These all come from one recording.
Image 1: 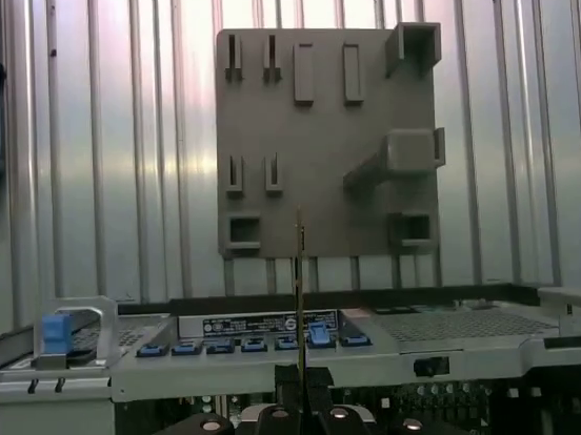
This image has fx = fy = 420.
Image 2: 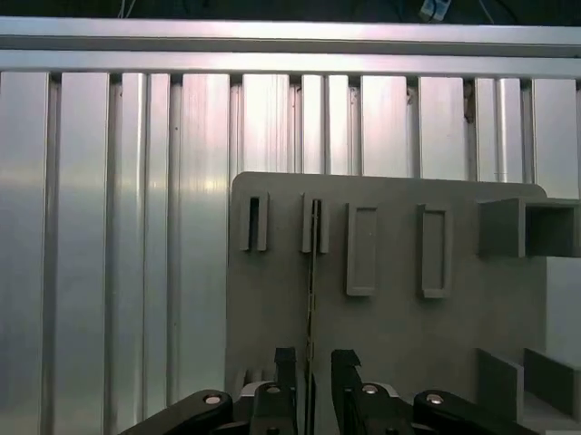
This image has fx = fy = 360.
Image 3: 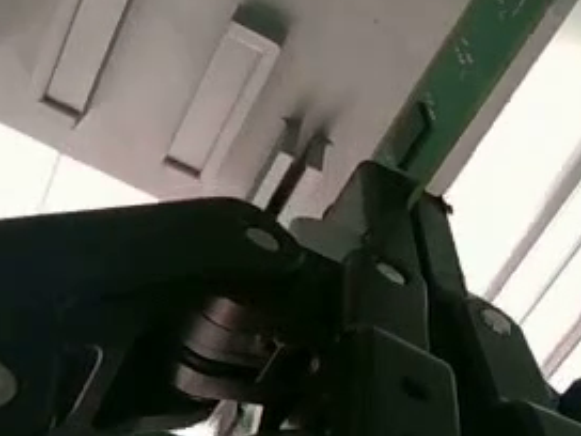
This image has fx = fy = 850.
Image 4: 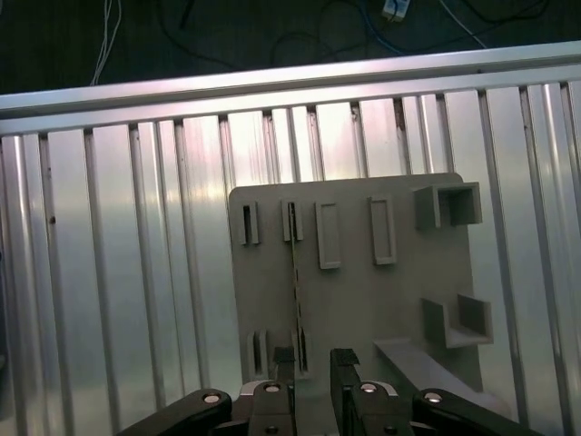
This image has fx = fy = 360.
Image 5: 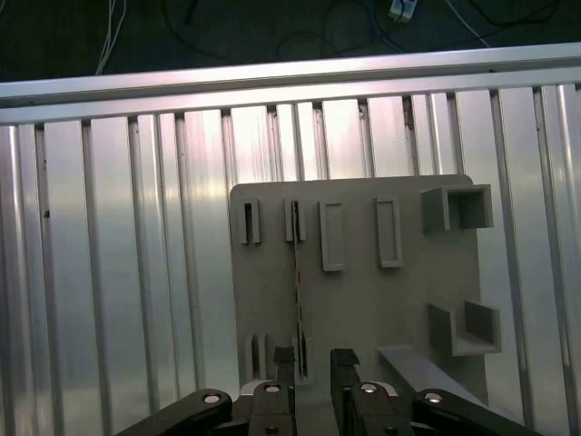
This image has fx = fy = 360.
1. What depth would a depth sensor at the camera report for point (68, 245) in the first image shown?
38 centimetres
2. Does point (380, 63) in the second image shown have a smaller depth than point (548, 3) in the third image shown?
no
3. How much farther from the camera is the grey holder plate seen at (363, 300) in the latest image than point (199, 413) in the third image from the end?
18 centimetres
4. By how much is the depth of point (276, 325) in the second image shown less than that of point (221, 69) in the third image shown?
4 centimetres
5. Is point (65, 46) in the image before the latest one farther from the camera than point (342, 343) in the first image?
yes
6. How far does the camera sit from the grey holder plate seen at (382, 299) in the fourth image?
31 centimetres
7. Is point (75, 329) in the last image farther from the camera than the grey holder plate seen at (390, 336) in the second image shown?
yes
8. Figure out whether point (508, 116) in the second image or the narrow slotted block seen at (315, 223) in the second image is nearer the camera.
the narrow slotted block seen at (315, 223) in the second image
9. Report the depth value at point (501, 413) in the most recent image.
31 centimetres
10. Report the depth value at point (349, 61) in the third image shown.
27 centimetres
